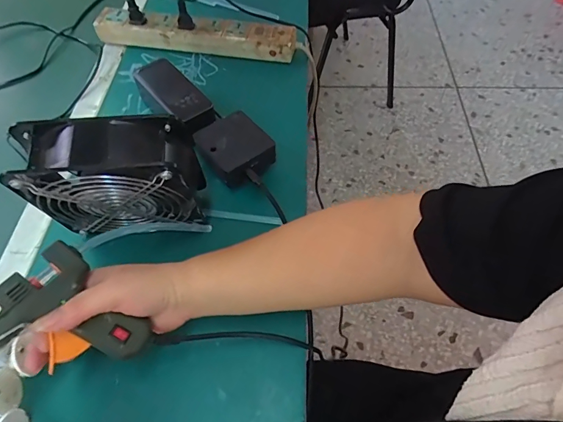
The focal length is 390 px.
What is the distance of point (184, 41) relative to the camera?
602mm

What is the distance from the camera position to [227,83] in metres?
0.60

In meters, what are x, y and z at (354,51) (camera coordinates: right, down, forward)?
(0.309, -0.674, 1.663)

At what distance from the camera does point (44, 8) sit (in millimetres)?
708

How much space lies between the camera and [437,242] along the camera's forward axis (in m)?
0.30

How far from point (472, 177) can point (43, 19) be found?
131.3 centimetres

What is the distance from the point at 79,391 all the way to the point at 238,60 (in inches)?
19.05

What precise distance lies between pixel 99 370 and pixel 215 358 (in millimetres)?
108

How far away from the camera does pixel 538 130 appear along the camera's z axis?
1.45 metres

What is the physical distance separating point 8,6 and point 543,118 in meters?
1.66

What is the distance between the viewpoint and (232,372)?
0.37 m

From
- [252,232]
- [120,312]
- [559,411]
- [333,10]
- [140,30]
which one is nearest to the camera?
[559,411]

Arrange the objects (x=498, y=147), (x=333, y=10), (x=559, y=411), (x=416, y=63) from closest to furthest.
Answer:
(x=559, y=411) < (x=333, y=10) < (x=498, y=147) < (x=416, y=63)

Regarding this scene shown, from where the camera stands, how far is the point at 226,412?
0.35m

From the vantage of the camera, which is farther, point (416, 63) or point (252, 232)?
point (416, 63)

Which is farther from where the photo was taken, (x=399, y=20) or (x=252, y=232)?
(x=399, y=20)

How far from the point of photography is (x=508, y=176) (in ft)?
4.53

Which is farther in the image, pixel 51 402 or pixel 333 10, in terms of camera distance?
pixel 333 10

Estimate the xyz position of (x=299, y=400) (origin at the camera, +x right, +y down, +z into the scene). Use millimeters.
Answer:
(16, 171, 354)

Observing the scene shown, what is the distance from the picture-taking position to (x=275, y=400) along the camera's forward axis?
354mm

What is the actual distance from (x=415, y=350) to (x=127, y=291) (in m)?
0.94

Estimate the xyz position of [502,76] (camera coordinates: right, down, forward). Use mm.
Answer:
(892, -543, 1590)

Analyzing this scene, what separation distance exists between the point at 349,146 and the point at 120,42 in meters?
0.98
